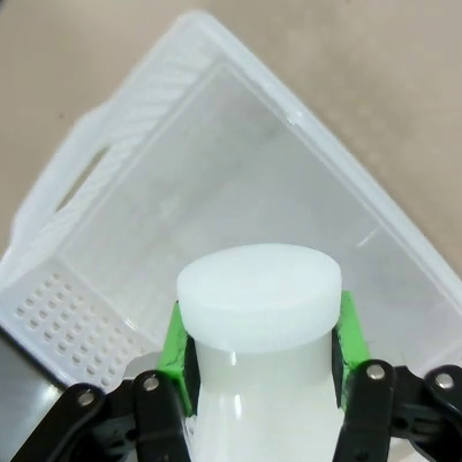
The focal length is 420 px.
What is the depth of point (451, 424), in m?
0.088
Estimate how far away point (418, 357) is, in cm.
29.6
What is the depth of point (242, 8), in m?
0.221
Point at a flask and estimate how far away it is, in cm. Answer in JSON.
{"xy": [258, 294], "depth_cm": 12.2}
